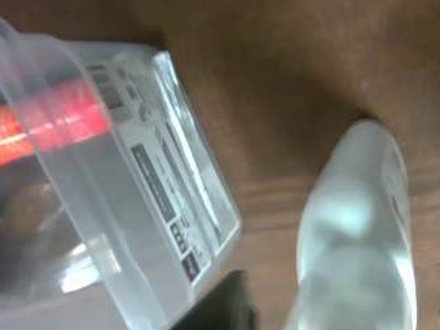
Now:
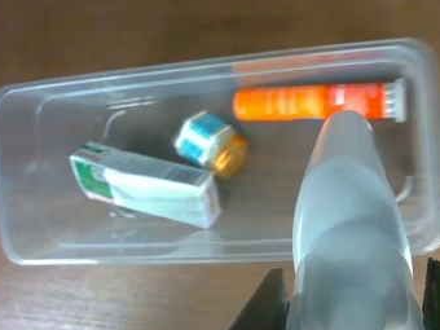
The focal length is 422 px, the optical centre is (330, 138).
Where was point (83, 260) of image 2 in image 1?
out of view
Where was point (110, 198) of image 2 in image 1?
out of view
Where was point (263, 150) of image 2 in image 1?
[16, 208]
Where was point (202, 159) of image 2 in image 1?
out of view
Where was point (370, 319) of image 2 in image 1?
moved
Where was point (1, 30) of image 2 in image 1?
out of view
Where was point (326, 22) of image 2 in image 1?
out of view
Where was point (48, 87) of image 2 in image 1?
out of view
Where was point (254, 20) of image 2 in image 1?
out of view
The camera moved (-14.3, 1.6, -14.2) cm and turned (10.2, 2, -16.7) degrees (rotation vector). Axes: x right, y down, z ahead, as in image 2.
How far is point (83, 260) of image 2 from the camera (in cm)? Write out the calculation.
Match in image 1: out of view, so can't triangulate
Depth ≈ 29.6 cm
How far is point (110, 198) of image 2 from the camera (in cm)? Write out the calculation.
Match in image 1: out of view, so can't triangulate
Depth ≈ 36.1 cm
